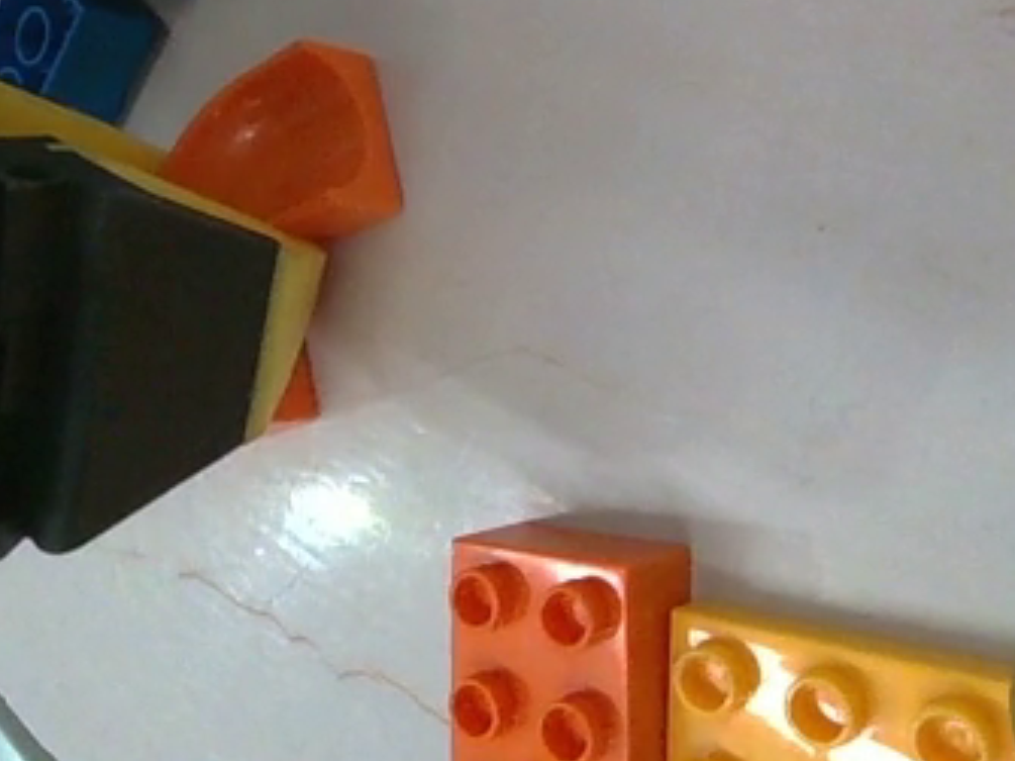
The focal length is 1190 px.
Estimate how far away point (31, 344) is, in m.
0.169
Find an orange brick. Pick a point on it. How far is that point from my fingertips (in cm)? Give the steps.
Where the fingertips would meet: pixel (429, 644), depth ≈ 9.4 cm
Orange brick: pixel (562, 610), depth ≈ 17.2 cm
Ahead = object depth − fingertip depth = 17.2 − 9.4 = 7.8 cm
Right of the fingertips ≈ 2.0 cm
Down from the fingertips ≈ 2.3 cm
Distance = √(ahead² + right² + down²) = √(7.8² + 2.0² + 2.3²) = 8.4 cm
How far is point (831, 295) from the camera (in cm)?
16.9
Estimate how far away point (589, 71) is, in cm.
19.8
